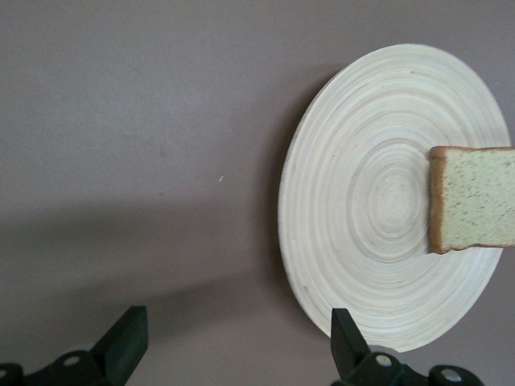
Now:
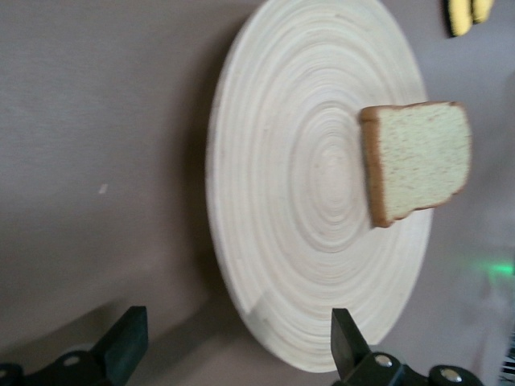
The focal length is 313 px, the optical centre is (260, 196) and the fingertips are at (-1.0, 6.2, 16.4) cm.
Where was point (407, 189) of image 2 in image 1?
[469, 224]
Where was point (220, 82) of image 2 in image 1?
[300, 122]
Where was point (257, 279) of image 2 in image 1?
[306, 258]
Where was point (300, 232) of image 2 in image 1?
[351, 237]
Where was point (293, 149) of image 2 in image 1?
[356, 173]
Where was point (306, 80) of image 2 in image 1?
[376, 121]
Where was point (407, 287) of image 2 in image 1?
[456, 315]
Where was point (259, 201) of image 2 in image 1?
[319, 205]
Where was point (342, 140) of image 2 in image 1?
[407, 171]
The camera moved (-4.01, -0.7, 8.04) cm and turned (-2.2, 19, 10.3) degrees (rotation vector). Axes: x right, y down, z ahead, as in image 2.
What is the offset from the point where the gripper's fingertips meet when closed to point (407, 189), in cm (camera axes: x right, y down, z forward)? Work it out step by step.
Same point in image 1: (469, 224)
Lens distortion: small
Corrected for the turn = (469, 224) rotated by (2.2, -19, -10.3) degrees = (343, 185)
Parallax in x = 343 - 407 = -64 px
Pixels from centre = 343 - 260 = 83 px
Depth = (focal length * move right - pixels from centre * move ahead) / parallax = (313 * (-4.01) - 83 * 8.04) / (-64) = (-1255.13 - 667.32) / (-64) = -1922.45 / (-64) = 30.0 cm
Right of the camera = (x - centre x) * depth / focal length = (407 - 260) * 30.0 / 313 = 14.1 cm
Down from the camera = (y - centre y) * depth / focal length = (189 - 196) * 30.0 / 313 = -0.7 cm
Offset = (right, down, depth) - fingertips = (14.1, -0.7, 30.0) - (-1.0, 6.2, 16.4) = (15.1, -6.9, 13.6) cm
If I closed now, would that point be between the fingertips? no
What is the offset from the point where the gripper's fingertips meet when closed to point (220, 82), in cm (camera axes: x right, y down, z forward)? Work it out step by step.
Same point in image 1: (300, 122)
Lens distortion: small
Corrected for the turn = (300, 122) rotated by (2.2, -19, -10.3) degrees = (180, 111)
Parallax in x = 180 - 220 = -40 px
Pixels from centre = 180 - 260 = -80 px
Depth = (focal length * move right - pixels from centre * move ahead) / parallax = (313 * (-4.01) - (-80) * 8.04) / (-40) = (-1255.13 - (-643.2)) / (-40) = -611.93 / (-40) = 15.3 cm
Right of the camera = (x - centre x) * depth / focal length = (220 - 260) * 15.3 / 313 = -2.0 cm
Down from the camera = (y - centre y) * depth / focal length = (82 - 196) * 15.3 / 313 = -5.6 cm
Offset = (right, down, depth) - fingertips = (-2.0, -5.6, 15.3) - (-1.0, 6.2, 16.4) = (-1.0, -11.8, -1.1) cm
If I closed now, would that point be between the fingertips? no
